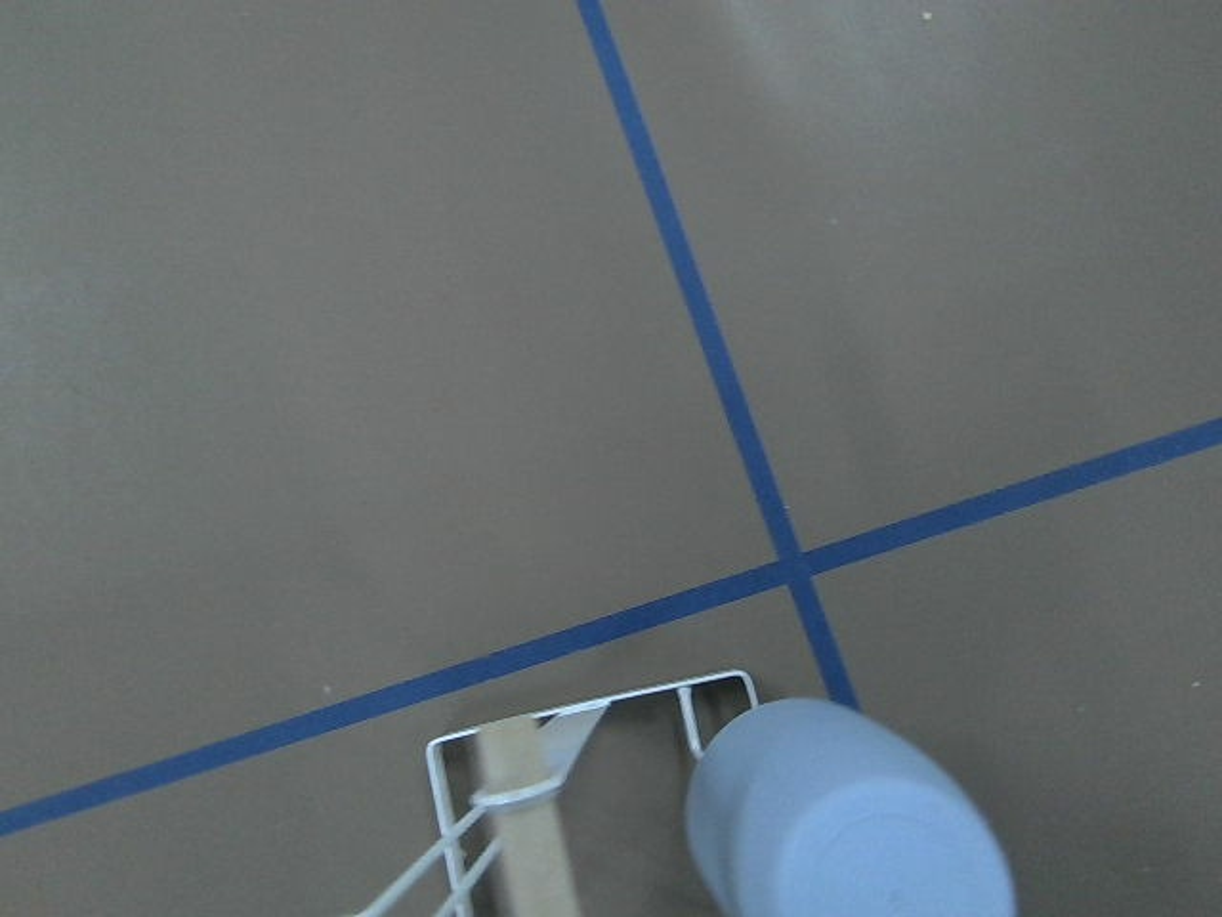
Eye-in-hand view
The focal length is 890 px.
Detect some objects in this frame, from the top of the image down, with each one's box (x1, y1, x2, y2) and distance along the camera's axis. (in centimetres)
light blue cup: [685, 699, 1016, 917], 20.5 cm
beige wooden strip: [475, 716, 580, 917], 19.1 cm

